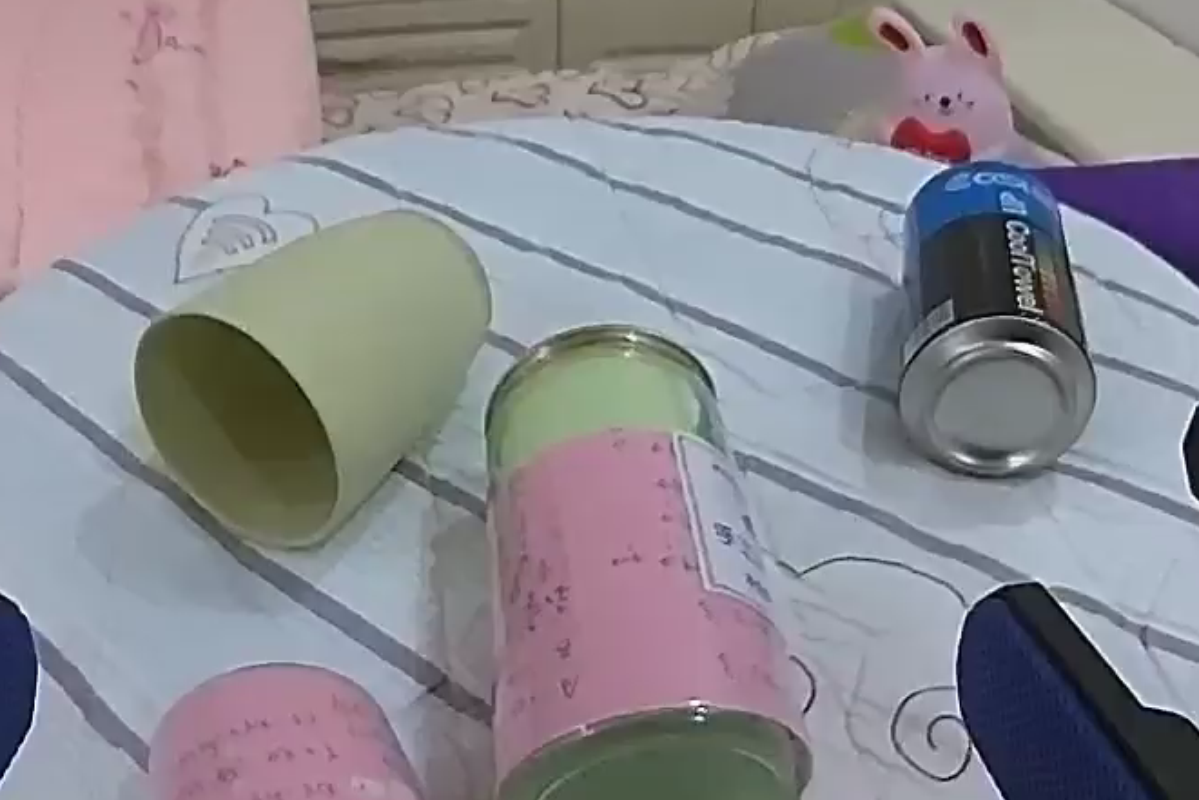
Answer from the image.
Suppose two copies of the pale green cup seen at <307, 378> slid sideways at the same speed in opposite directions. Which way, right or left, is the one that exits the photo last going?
right
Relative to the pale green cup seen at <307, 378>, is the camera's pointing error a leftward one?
no
